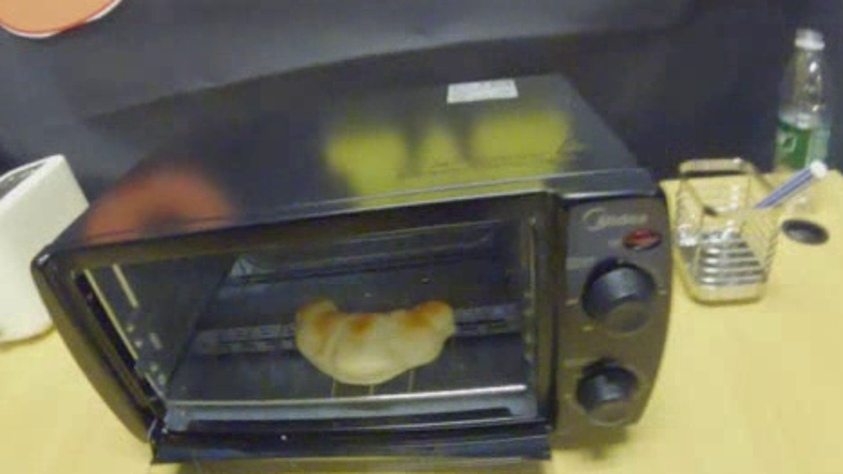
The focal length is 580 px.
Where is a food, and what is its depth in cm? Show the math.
Pixel: (364, 348)
Opposite edges: (295, 341), (443, 343)
Span in pixels = √((443 - 295)² + (343 - 341)²) = 148 px
Real span ≈ 9.6 cm
Depth = focal length · real span / span in pixels = 580 · 9.6 / 148 = 37.6 cm
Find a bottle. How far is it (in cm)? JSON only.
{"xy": [805, 122], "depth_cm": 46.5}
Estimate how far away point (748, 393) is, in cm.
32.7
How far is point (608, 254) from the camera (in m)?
0.25
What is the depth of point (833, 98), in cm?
62.5
